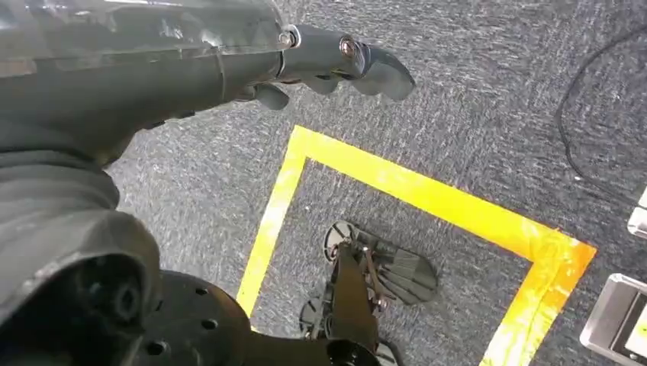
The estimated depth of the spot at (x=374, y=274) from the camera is 59.0 cm.
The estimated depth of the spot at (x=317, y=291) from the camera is 71.3 cm.
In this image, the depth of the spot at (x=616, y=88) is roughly 45.8 cm.
